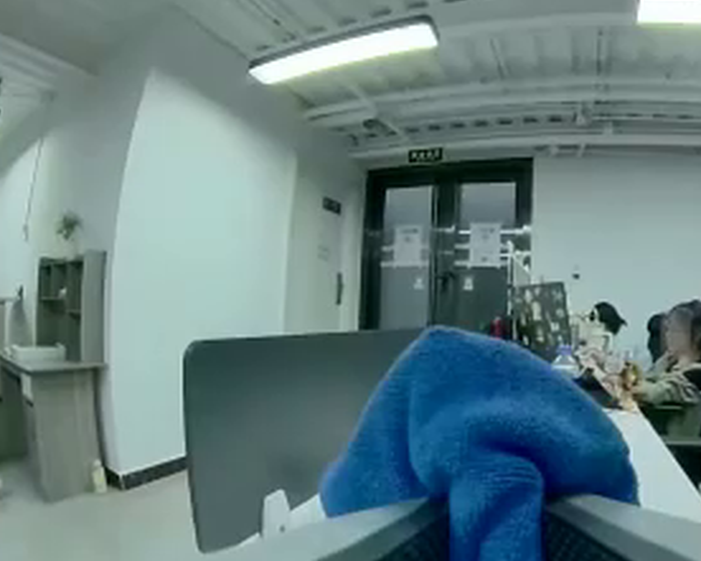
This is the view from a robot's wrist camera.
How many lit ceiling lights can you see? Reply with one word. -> Two
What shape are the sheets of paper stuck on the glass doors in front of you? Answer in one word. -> Rectangular
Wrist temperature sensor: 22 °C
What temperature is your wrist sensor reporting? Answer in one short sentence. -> My wrist sensor reports 22 °C.
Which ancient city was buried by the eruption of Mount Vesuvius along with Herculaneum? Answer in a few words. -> The Roman city of Pompeii
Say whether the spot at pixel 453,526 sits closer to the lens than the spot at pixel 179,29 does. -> Yes.
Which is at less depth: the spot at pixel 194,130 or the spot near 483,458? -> The spot near 483,458.
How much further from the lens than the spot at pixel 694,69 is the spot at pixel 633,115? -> 0.73 metres.
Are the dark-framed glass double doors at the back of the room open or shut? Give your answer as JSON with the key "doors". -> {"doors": "shut"}
